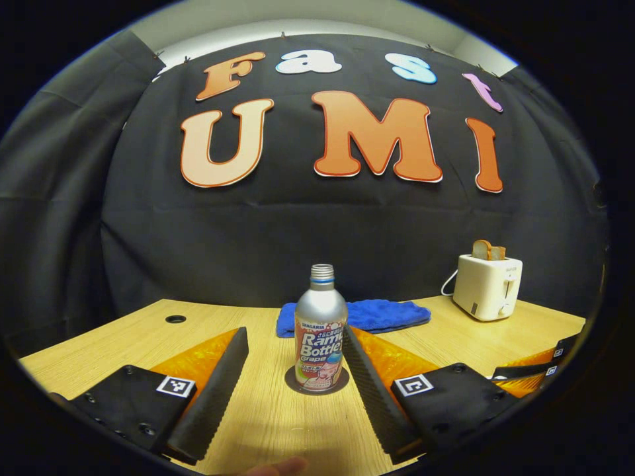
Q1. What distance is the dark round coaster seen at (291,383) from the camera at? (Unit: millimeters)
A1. Roughly 226 mm

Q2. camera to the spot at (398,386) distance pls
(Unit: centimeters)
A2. Roughly 6.5 cm

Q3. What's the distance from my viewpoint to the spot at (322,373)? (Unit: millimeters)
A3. Roughly 205 mm

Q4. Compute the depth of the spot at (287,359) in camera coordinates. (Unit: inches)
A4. Roughly 11.6 in

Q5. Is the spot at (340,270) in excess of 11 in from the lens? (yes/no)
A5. Yes

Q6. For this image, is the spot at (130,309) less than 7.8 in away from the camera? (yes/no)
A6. No

